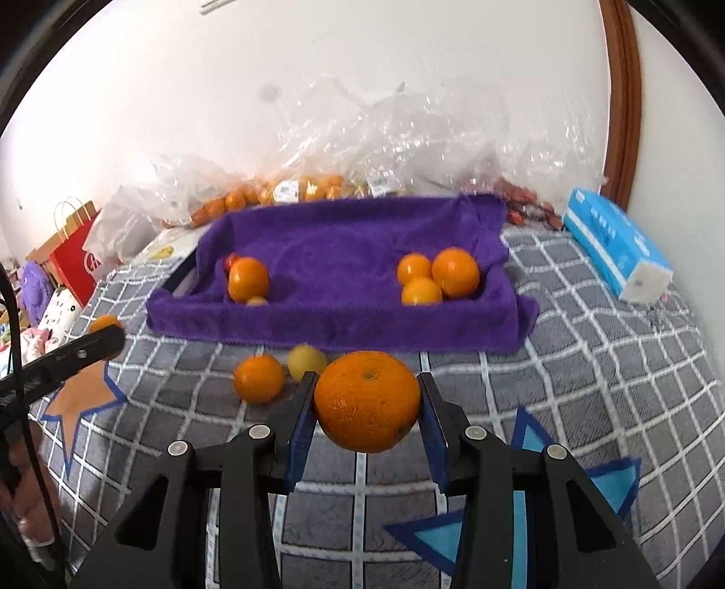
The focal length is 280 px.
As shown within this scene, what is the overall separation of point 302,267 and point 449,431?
0.792ft

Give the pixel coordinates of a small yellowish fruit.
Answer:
(257, 300)

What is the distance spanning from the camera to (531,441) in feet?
0.439

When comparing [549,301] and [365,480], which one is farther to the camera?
[549,301]

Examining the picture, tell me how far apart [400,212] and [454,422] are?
29.4cm

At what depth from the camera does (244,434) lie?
0.241 feet

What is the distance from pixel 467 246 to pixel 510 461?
0.235 metres

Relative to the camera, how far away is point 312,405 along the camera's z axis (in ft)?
0.324

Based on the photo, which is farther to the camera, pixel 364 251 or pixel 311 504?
pixel 364 251

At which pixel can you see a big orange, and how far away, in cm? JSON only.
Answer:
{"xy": [248, 277], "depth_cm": 22.7}

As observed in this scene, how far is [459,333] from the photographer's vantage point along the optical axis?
0.603 ft

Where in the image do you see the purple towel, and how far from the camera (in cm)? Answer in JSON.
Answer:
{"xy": [345, 254], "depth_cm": 29.3}

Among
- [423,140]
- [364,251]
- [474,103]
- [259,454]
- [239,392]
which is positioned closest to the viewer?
[259,454]

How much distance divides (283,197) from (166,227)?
11.59 inches

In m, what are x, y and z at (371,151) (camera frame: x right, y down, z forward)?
(0.006, -0.245, 0.384)

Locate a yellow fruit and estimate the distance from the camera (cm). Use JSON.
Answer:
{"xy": [306, 360], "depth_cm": 17.5}

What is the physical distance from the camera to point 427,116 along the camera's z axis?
0.307m

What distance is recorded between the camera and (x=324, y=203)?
13.50 inches

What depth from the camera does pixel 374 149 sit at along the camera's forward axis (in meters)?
0.381

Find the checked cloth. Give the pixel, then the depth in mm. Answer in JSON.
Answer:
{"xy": [589, 390], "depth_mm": 140}

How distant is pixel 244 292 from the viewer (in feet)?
0.743

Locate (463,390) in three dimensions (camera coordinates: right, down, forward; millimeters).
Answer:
(62, 53, 169)
